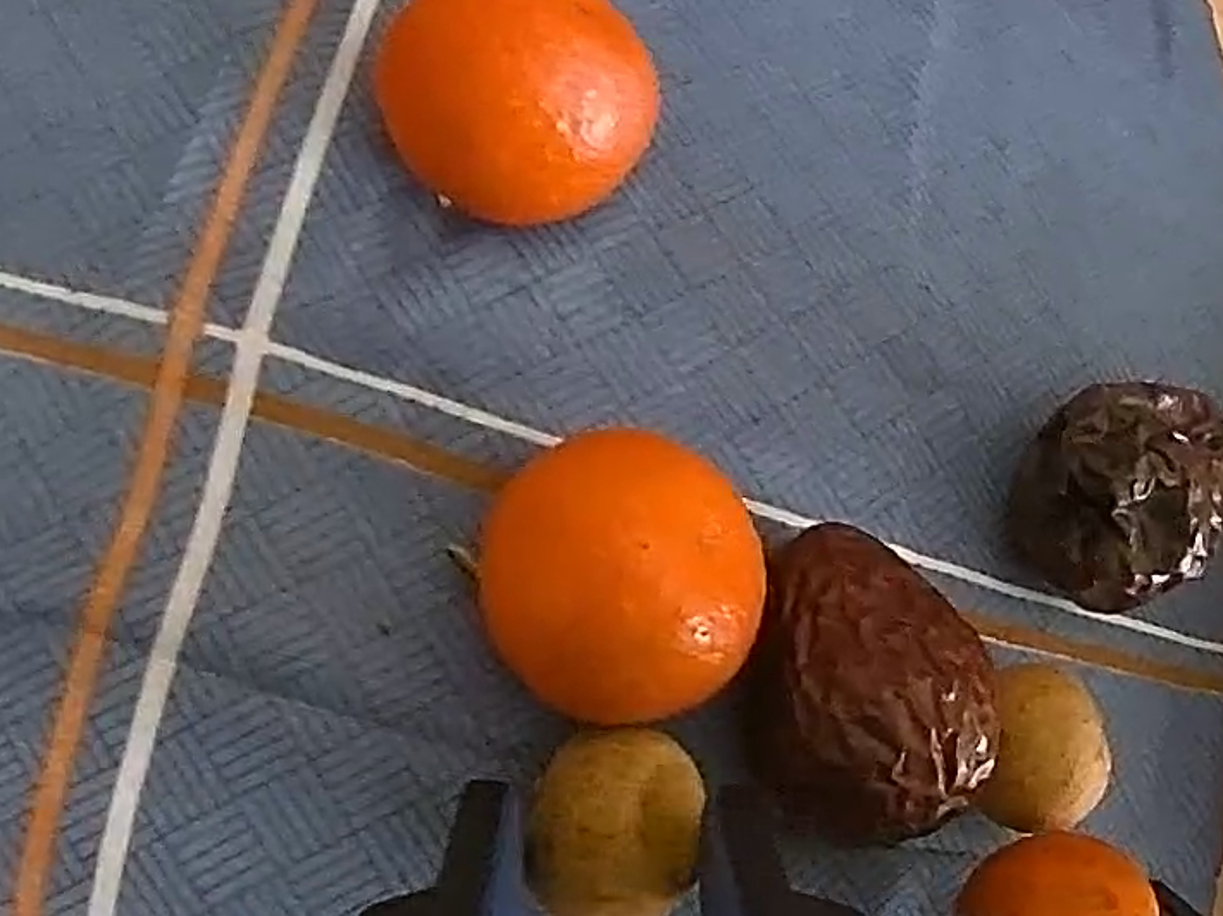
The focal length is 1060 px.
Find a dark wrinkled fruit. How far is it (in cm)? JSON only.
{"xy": [872, 686], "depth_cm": 12.8}
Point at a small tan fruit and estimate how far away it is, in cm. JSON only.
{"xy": [614, 825], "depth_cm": 12.2}
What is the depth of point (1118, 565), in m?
0.15
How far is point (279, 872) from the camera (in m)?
0.12
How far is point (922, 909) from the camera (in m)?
0.15
